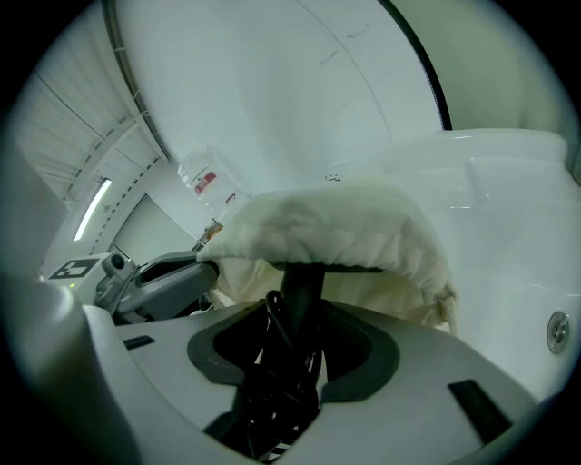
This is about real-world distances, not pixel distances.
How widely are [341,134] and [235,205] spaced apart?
910 millimetres

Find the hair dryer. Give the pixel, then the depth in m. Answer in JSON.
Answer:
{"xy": [302, 284], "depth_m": 0.103}

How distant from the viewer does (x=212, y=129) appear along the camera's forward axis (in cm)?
53.6

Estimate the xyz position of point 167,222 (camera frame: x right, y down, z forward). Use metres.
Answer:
(-3.191, -0.238, 2.803)

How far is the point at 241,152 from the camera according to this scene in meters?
0.564

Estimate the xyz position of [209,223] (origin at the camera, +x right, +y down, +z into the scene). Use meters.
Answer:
(-2.231, -0.226, 3.372)

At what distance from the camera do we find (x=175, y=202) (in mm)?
2799

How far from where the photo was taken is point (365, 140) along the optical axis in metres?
0.228

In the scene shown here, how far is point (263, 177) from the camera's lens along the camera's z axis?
0.624m

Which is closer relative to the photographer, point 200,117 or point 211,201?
point 200,117

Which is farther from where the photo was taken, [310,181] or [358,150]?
[310,181]

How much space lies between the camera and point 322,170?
1.200 ft

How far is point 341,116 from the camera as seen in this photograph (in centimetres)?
21.9

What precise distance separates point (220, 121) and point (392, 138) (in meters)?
0.637

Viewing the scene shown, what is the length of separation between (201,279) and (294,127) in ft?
1.261

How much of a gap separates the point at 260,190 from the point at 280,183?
0.753 feet

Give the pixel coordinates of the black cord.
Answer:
[272,381]

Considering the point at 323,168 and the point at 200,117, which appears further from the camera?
the point at 200,117

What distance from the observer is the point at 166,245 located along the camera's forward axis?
282.7 cm
